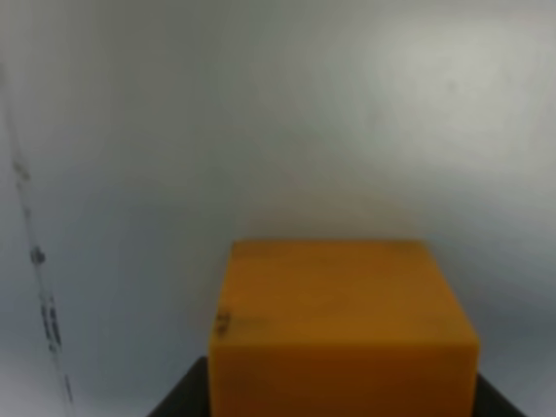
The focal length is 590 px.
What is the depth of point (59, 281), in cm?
14.1
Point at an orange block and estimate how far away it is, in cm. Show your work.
Pixel: (343, 355)
Edge pixels: (208, 354), (477, 354)
Size in the image = 477 - 208 = 269 px
Real size ~ 4.3 cm
Distance from the camera = focal length * real size / size in the image = 590 * 4.3 / 269 = 9.4 cm
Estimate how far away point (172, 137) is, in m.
0.13
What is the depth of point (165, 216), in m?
0.13
